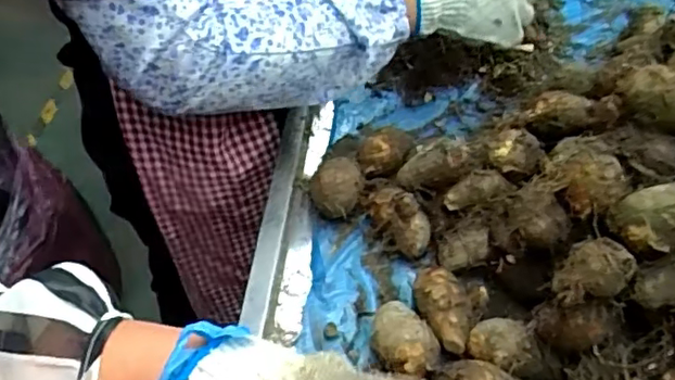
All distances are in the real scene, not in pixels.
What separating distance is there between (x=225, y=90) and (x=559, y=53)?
15.95 inches

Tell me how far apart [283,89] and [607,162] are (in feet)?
0.813

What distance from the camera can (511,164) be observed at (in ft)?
1.728

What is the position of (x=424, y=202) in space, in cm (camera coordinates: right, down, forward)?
(7.2, 1.0, 54.1)

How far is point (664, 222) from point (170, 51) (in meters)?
0.344

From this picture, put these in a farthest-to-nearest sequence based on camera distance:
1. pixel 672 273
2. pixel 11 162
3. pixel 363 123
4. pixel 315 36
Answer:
pixel 11 162
pixel 363 123
pixel 315 36
pixel 672 273

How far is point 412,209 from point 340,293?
90mm

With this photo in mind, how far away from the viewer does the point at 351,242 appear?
0.555 metres

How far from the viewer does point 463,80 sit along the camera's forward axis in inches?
27.26

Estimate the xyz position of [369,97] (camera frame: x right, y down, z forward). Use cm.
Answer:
(3.4, -9.7, 68.6)

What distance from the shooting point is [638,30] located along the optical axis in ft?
2.348

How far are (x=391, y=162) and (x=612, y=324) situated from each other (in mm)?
238

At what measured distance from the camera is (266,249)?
0.537 m

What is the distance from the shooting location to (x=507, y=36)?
23.11 inches

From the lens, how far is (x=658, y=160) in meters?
0.415

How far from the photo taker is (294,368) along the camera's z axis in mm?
250

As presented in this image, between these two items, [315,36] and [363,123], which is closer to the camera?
[315,36]

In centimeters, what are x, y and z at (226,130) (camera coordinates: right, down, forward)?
(-10.4, -5.5, 61.3)

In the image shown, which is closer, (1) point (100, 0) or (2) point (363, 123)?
(1) point (100, 0)

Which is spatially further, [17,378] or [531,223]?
[531,223]

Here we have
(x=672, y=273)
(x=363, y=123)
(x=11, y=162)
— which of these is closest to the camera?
(x=672, y=273)

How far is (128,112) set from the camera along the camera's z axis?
59.8 cm

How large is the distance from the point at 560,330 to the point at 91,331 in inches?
11.61
